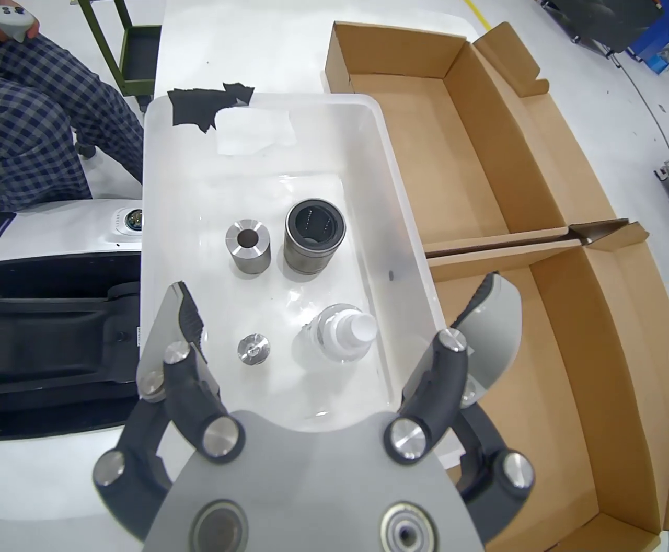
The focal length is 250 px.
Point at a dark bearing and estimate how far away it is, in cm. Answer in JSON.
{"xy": [313, 229], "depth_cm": 24.4}
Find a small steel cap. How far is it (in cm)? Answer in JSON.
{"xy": [253, 348], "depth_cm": 20.1}
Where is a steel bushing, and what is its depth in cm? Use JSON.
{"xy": [248, 246], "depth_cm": 23.0}
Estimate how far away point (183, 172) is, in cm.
27.1
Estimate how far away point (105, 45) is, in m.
0.706
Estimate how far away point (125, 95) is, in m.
0.885
